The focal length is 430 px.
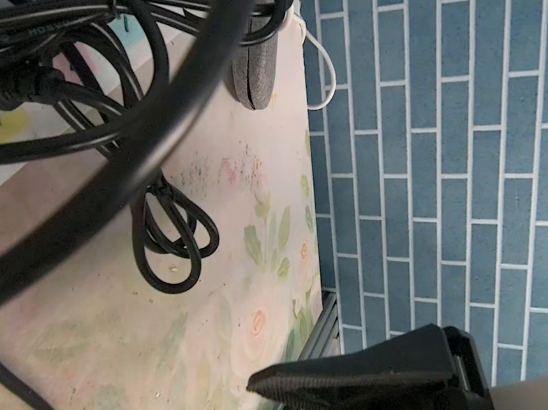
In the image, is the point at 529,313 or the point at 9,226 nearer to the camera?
the point at 9,226

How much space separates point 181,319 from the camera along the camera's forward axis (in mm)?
326

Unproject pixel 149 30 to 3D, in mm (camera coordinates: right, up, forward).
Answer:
(-42, 57, 150)

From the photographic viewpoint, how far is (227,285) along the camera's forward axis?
0.386 m

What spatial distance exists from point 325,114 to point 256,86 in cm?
27.7

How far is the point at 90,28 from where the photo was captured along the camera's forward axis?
0.159 metres

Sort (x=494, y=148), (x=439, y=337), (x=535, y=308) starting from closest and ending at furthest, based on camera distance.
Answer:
1. (x=439, y=337)
2. (x=494, y=148)
3. (x=535, y=308)

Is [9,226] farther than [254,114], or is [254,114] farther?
[254,114]

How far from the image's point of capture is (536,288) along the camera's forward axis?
0.610 meters

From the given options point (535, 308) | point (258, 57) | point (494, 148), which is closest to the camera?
point (258, 57)

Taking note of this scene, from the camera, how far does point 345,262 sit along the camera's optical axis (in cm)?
71.6

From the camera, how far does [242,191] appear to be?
40.6 centimetres

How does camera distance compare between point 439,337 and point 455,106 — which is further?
point 455,106

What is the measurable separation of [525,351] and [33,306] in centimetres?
69.8

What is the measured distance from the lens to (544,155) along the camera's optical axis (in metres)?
0.534

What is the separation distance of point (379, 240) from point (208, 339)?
392 millimetres

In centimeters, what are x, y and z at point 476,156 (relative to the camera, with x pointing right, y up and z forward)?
(28.5, 6.4, 57.0)

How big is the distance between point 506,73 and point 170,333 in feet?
1.595

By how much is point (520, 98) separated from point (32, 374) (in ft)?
1.853

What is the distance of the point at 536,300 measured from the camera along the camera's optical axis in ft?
2.022

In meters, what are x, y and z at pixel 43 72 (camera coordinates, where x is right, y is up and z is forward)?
(-0.072, 0.040, 0.143)

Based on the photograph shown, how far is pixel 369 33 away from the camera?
0.564 meters

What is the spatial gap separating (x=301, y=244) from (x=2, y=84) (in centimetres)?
45.5
